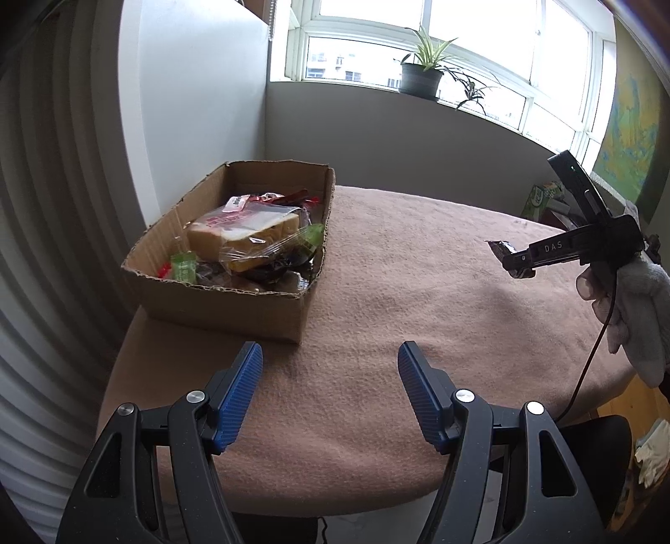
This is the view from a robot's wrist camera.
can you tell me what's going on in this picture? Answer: a black gripper with two fingers faces a cloth-covered surface holding a box of packaged items, while a gloved hand on the right holds another black device near a bright window.
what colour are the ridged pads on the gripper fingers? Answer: the ridged pads are blue.
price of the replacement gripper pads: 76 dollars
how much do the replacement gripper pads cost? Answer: the replacement gripper pads cost 76 dollars.
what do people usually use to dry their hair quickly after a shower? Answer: a hair dryer
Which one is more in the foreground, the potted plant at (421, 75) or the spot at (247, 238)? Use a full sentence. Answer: In the comparison between the potted plant at (421, 75) and the spot at (247, 238), the closer to the camera is the spot at (247, 238).
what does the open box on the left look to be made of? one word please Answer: cardboard
